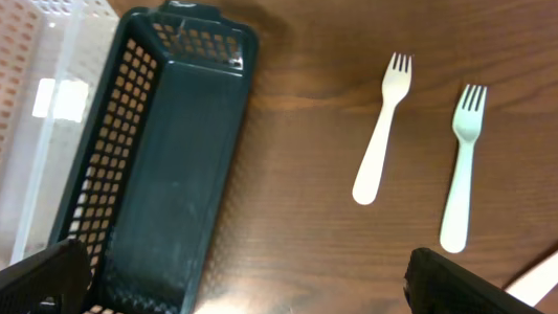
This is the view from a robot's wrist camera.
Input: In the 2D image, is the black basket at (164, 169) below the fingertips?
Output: No.
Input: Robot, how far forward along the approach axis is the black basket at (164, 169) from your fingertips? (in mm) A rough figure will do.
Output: 240 millimetres.
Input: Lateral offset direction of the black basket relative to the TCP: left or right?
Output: Left.
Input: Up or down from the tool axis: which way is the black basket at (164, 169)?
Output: Down.
